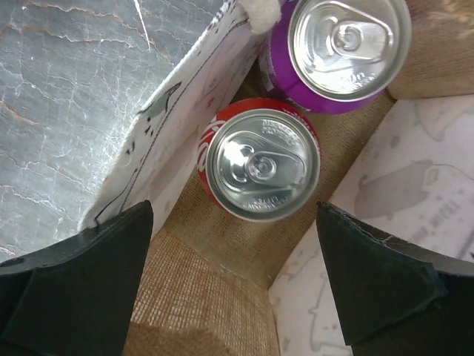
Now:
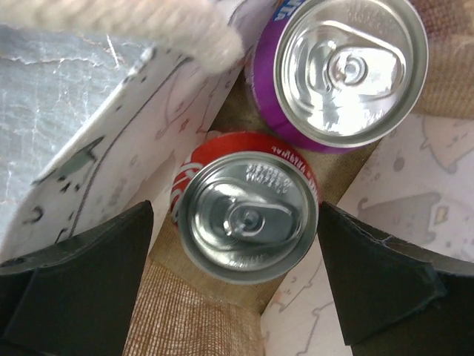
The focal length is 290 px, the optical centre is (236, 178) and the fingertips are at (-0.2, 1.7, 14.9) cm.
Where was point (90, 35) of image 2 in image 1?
[128, 20]
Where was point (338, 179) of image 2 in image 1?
[340, 160]
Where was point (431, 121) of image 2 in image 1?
[422, 102]
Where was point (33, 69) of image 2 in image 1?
[76, 46]
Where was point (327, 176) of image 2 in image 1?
[330, 158]
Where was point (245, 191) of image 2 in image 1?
[260, 142]
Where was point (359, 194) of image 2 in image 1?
[360, 173]
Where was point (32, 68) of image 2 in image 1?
[76, 46]
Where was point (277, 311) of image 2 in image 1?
[286, 280]
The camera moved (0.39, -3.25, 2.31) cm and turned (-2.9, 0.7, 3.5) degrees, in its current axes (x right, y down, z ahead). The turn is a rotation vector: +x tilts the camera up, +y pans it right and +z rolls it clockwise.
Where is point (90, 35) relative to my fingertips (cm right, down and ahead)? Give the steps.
Same point in image 1: (128, 20)
Lens distortion: small
Without the rotation = (128, 20) rotated by (2.9, -0.7, -3.5) degrees = (110, 7)
Shift in y = 7 − 35 = -28 px
Pixels from centre = 7 − 178 = -171 px
Depth = (focal length × move down − pixels from centre × move ahead) / shift = (290 × (-3.25) − (-171) × 2.31) / (-28) = (-942.5 − (-395.01)) / (-28) = -547.49 / (-28) = 19.6 cm
Right of the camera ≈ -10.1 cm
Down from the camera ≈ -9.9 cm
From the fingertips = (right, down, depth) − fingertips = (-10.1, -9.9, 19.6) − (-0.2, 1.7, 14.9) = (-9.9, -11.6, 4.7) cm
Between the fingers? no
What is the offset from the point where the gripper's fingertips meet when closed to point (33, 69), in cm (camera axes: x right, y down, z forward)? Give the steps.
Same point in image 1: (76, 46)
Lens distortion: small
Without the rotation = (76, 46) rotated by (2.9, -0.7, -3.5) degrees = (59, 37)
Shift in y = 37 − 69 = -32 px
Pixels from centre = 37 − 178 = -141 px
Depth = (focal length × move down − pixels from centre × move ahead) / shift = (290 × (-3.25) − (-141) × 2.31) / (-32) = (-942.5 − (-325.71)) / (-32) = -616.79 / (-32) = 19.3 cm
Right of the camera ≈ -13.7 cm
Down from the camera ≈ -7.3 cm
From the fingertips = (right, down, depth) − fingertips = (-13.7, -7.3, 19.3) − (-0.2, 1.7, 14.9) = (-13.5, -9.0, 4.4) cm
Between the fingers? no
